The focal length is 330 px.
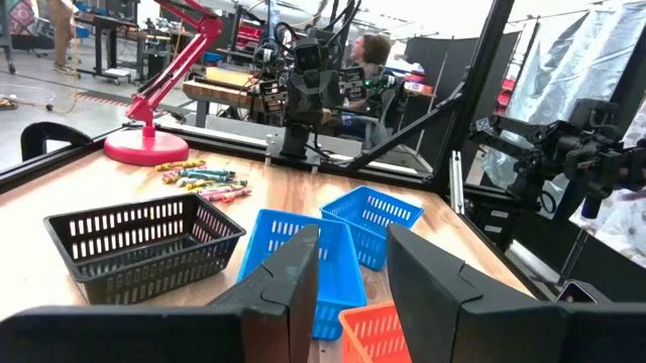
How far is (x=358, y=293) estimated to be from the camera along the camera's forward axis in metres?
0.30

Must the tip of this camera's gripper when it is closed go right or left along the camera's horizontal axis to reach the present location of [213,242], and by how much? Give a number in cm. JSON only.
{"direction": "left", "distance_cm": 12.4}

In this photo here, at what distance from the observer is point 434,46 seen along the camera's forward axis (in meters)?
4.21

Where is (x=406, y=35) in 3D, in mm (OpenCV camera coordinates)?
(1165, -2132, 4666)

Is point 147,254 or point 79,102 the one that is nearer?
point 147,254

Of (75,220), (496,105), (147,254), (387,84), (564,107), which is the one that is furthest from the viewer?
(496,105)

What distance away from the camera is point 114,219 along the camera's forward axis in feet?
1.15

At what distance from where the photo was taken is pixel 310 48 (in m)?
0.56

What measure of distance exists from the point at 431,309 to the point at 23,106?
4.80 metres

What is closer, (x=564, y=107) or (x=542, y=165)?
(x=542, y=165)

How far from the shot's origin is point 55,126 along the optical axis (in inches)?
21.77

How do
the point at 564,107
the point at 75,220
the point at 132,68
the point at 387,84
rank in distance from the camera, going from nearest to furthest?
the point at 75,220 → the point at 387,84 → the point at 564,107 → the point at 132,68

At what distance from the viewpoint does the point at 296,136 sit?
2.420ft

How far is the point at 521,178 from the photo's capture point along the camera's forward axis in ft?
2.75

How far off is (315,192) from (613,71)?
216.3 cm

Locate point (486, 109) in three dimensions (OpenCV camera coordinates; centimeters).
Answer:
(152.9, -71.1, 308.7)

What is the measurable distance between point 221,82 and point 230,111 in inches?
6.68

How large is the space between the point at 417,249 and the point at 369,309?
215 millimetres

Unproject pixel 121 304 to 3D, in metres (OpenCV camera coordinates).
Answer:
(-0.181, 0.107, 0.288)

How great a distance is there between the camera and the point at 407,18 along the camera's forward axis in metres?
4.59

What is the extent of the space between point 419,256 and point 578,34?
280.6cm

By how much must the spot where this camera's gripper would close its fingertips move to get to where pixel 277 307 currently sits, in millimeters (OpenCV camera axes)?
(-18, 2, -53)

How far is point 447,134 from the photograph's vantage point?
0.76 metres

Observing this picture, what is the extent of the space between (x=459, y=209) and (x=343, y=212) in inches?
13.11

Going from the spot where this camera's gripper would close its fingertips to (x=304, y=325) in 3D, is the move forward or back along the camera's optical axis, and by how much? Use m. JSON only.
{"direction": "back", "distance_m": 0.035}

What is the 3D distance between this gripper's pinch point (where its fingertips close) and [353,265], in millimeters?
241

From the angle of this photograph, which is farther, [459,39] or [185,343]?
[459,39]
